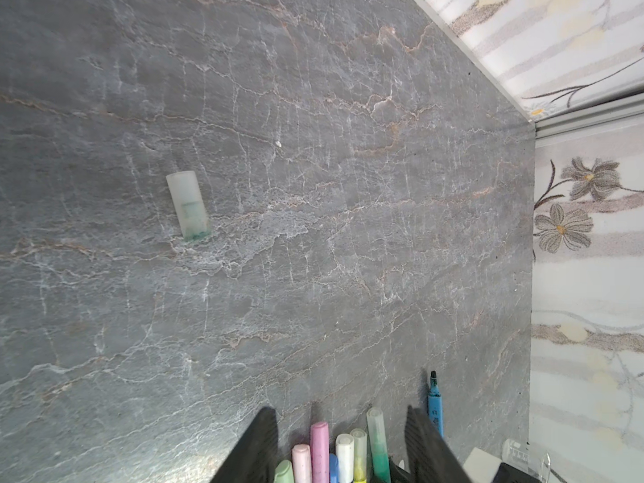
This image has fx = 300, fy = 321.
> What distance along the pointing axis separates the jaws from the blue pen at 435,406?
0.167 meters
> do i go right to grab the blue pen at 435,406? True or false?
true
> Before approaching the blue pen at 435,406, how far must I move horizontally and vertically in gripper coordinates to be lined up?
right: 0.112 meters; down: 0.214 meters
